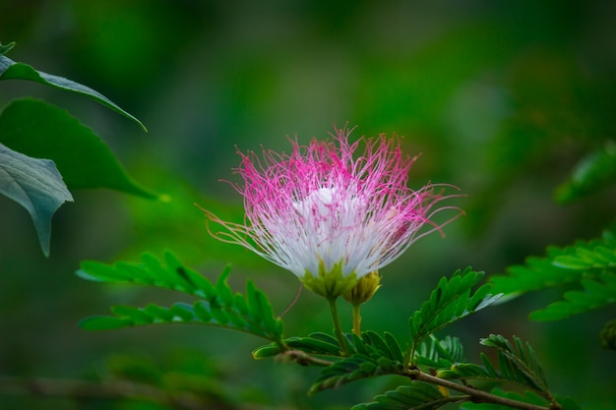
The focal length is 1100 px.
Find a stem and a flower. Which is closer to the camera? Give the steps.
Stem: at (338, 326), depth ≈ 19.8 cm
Flower: at (332, 208), depth ≈ 22.4 cm
Compare the depths: 19.8 < 22.4
Answer: stem
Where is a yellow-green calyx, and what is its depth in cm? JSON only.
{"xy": [330, 281], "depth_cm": 21.7}
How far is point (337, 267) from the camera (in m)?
0.217
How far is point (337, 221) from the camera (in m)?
0.223
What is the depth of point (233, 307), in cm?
20.2
